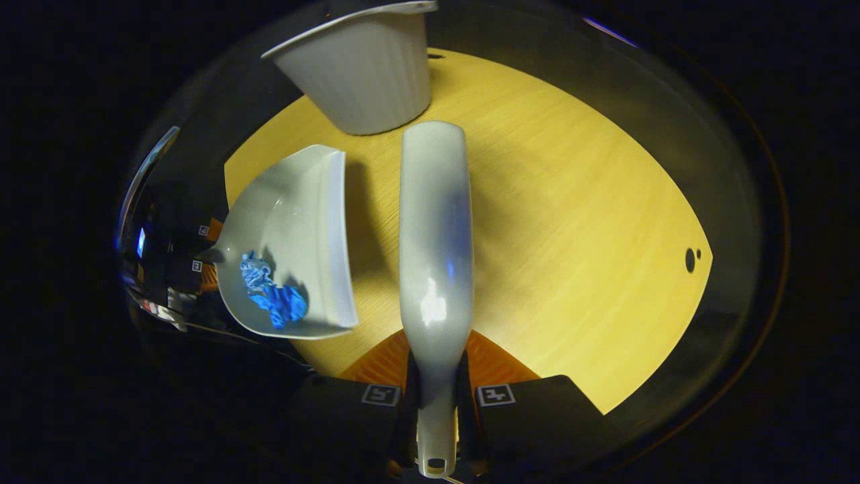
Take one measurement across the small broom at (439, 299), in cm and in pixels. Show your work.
Real size ≈ 3.4 cm
Opposite edges: (400, 299), (473, 299)
Size in the image = 473 - 400 = 73 px
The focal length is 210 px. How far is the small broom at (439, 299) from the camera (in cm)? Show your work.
Distance = focal length · real size / size in the image = 210 · 3.4 / 73 = 9.8 cm
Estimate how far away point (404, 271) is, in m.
0.097
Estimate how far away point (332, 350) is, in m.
0.230
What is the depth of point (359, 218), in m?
0.241
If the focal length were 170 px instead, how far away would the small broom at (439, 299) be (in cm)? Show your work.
Distance = focal length · real size / size in the image = 170 · 3.4 / 73 = 7.9 cm
